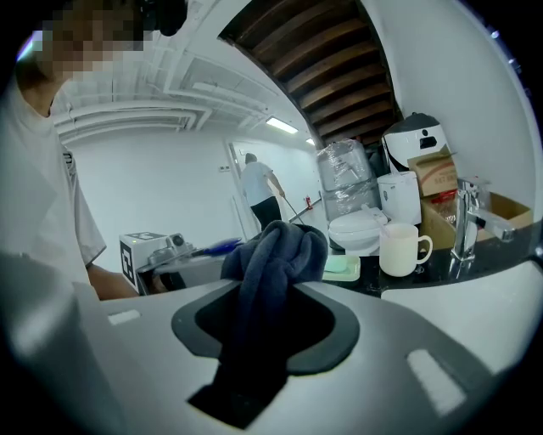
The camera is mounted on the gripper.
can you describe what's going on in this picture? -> it's a fisheye view of a white-walled room, with a gripper up close and a counter with a tap on the right. one person in a white t-shirt is near the camera on the left, and another is standing further back holding a long pole. there's a clutter of boxes and wrapped items piled near the wall.
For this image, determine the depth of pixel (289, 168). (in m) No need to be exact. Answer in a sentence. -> Measured from the camera, pixel (289, 168) is 3.5 meters away.
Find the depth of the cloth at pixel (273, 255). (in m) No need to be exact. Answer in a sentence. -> The estimated depth of the cloth at pixel (273, 255) from the camera is 0.1 meters.
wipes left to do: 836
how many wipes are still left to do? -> 836 wipes
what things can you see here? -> there's a dark cloth, a cream mug, a metal tap, a green item on the counter, a white toilet, some cardboard boxes, plastic-wrapped bundles and two people.
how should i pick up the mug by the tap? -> grab it by its handle and keep it upright in case there's something in it.
